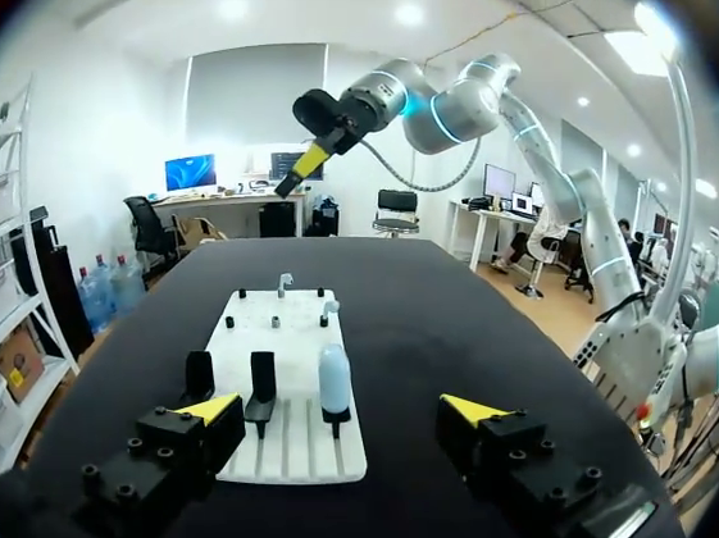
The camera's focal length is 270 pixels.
From this vantage point, how far off is the case, in centimeters?
18.3 cm

Please work out how wide the case is. Measure in centimeters.
2.2 cm

